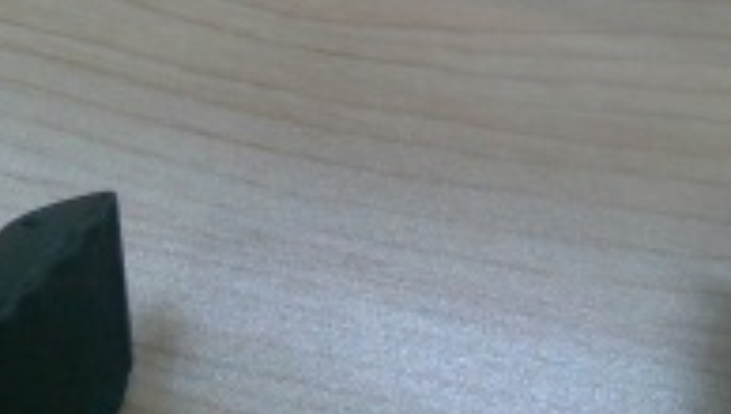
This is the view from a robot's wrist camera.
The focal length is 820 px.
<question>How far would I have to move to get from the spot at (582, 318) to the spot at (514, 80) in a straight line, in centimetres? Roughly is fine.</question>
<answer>4 cm</answer>
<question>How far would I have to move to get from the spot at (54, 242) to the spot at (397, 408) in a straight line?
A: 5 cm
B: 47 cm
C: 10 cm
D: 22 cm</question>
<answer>A</answer>
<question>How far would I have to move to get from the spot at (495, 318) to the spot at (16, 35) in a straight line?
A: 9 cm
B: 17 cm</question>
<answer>A</answer>
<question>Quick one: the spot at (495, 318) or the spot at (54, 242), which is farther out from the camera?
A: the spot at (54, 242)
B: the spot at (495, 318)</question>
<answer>B</answer>
